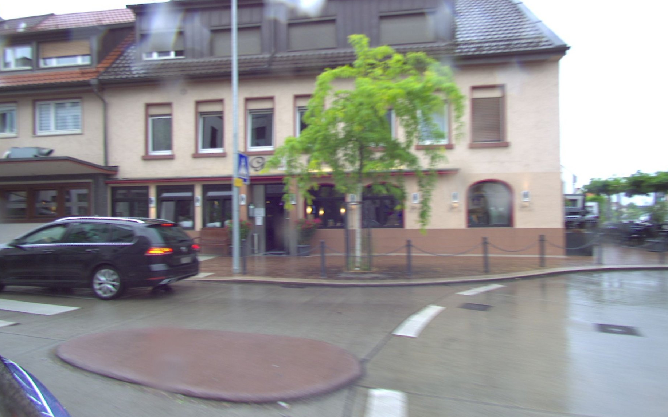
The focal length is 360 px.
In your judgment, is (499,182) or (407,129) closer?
(407,129)

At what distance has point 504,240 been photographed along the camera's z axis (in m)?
12.3

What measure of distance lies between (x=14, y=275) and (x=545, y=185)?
14.2 metres

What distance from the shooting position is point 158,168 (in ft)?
44.2

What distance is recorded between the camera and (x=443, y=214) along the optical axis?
12523 mm

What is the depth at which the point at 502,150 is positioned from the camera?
12363mm

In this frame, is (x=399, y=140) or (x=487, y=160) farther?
(x=487, y=160)

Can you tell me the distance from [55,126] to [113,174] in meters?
3.43

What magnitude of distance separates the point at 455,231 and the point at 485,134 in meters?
3.36

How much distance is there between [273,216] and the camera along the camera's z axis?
15381 mm

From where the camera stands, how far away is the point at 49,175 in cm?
1337

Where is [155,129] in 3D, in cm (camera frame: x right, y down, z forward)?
(-689, -298, 1391)

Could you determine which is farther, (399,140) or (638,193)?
(638,193)

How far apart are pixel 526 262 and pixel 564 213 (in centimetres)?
345

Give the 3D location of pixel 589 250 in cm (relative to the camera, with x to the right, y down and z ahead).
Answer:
(831, 133, 1204)

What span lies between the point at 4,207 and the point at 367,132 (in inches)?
583

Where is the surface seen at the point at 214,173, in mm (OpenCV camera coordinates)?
(-4387, -1244, 13230)

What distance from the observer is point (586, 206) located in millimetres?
21092

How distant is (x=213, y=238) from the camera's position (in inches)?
508

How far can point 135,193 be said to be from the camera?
44.7 ft

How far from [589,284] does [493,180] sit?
14.4ft

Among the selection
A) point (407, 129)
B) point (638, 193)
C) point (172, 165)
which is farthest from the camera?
point (638, 193)

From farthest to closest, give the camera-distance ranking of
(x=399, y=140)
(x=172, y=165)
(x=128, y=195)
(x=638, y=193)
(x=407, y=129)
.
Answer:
(x=638, y=193) > (x=128, y=195) > (x=172, y=165) > (x=407, y=129) > (x=399, y=140)
